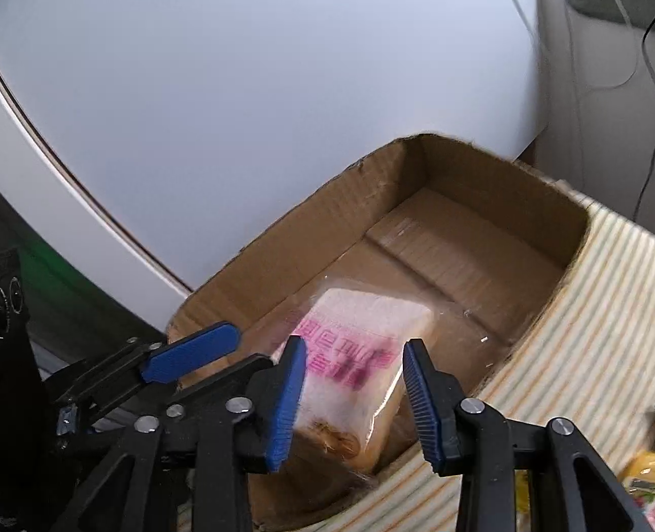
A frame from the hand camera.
box pixel: column 502, row 185
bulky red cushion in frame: NO.
